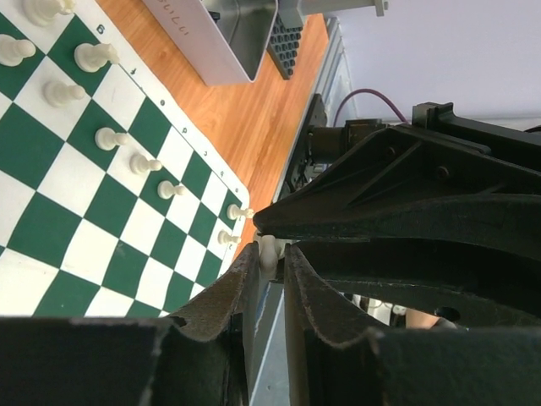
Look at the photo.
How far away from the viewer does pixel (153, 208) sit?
31.3 centimetres
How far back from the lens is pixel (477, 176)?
13.5 centimetres
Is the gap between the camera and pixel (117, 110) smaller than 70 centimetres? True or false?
true
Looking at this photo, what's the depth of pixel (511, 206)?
11.4 centimetres
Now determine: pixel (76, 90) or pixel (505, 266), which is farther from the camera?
pixel (76, 90)
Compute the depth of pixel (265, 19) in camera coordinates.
39.0 centimetres
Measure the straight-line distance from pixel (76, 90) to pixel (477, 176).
23.4 centimetres
